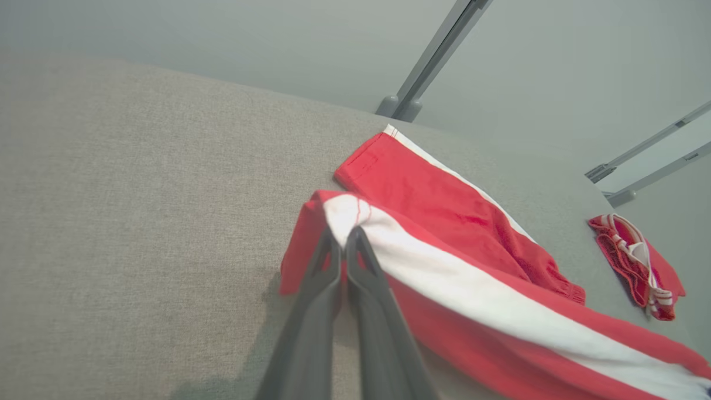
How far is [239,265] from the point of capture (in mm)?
211

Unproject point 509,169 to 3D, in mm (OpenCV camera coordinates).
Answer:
(248, -49, 470)

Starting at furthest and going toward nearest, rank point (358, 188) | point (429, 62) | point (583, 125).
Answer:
point (583, 125)
point (429, 62)
point (358, 188)

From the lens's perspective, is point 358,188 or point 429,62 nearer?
point 358,188

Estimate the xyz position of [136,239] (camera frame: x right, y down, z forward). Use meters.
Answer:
(-0.151, 0.028, 0.193)

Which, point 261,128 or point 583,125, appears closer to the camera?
point 261,128

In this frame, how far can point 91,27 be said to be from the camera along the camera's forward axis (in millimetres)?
428

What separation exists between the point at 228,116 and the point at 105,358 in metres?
0.222

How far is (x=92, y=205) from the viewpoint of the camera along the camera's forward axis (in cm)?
19.4

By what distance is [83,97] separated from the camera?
24.0 centimetres

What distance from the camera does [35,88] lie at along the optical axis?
0.228 metres

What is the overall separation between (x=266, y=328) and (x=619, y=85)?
1.026m

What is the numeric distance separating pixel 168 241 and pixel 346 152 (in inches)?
7.61

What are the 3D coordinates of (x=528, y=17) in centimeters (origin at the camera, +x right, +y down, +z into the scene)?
(34.9, -37.0, 56.8)

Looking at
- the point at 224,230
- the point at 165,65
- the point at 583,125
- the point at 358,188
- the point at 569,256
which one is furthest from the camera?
the point at 583,125

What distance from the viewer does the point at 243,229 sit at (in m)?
0.227

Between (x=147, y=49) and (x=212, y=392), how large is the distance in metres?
0.567

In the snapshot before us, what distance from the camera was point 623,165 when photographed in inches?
41.88

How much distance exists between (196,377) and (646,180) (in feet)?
4.817

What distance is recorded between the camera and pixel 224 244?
215mm

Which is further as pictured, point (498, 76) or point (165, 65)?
point (498, 76)

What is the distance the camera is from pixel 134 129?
0.789 feet

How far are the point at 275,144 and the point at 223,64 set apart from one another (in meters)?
0.363
